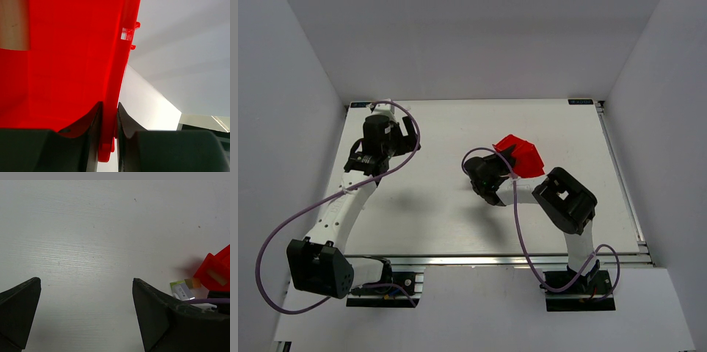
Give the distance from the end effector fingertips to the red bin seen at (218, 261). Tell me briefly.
approx 32.9 cm
